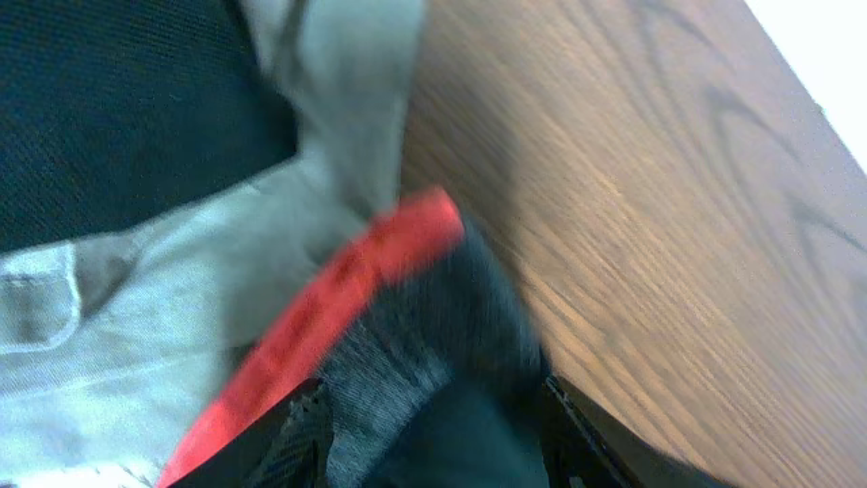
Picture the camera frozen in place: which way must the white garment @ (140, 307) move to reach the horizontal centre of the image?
right

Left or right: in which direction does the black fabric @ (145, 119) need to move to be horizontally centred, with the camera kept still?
right

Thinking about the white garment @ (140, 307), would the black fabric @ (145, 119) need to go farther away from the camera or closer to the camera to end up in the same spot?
farther

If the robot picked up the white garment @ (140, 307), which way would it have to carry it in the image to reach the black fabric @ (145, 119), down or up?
up

